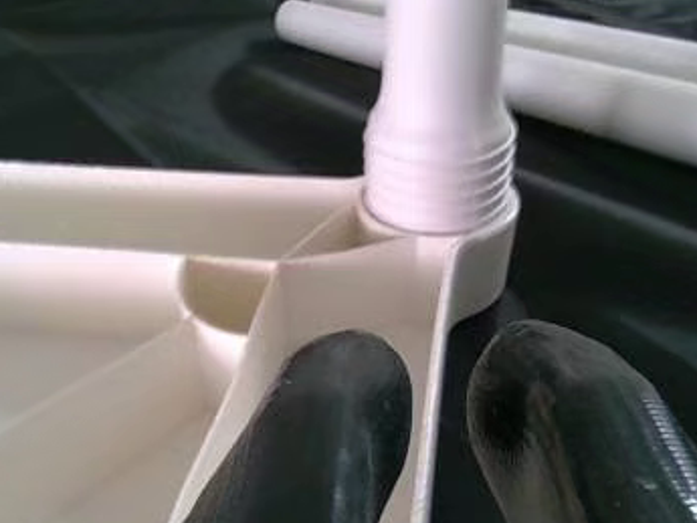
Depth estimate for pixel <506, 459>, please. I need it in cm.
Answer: about 8 cm
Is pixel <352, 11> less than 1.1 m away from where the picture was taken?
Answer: yep
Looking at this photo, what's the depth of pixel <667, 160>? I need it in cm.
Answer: about 35 cm
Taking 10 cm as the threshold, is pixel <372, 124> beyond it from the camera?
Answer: yep
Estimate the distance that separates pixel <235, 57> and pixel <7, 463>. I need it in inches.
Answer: about 12 in
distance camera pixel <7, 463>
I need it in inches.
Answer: about 7 in
